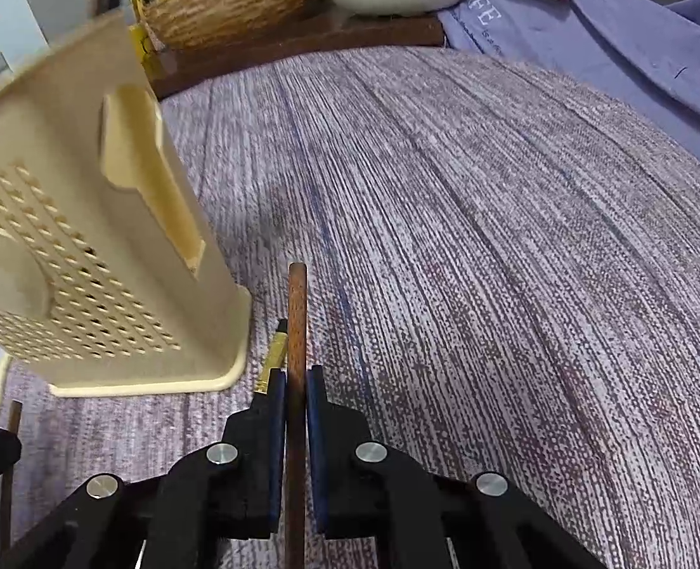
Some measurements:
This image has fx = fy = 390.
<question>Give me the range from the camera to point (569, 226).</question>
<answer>199 mm</answer>
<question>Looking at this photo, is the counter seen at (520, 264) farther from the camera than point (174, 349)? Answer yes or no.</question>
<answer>yes</answer>
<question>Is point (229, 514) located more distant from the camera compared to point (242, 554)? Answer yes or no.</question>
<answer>no</answer>
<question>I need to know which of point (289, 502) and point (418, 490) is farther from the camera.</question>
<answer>point (289, 502)</answer>
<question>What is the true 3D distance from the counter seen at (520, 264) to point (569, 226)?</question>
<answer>47 mm</answer>
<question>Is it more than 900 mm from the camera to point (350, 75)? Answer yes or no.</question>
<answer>no</answer>
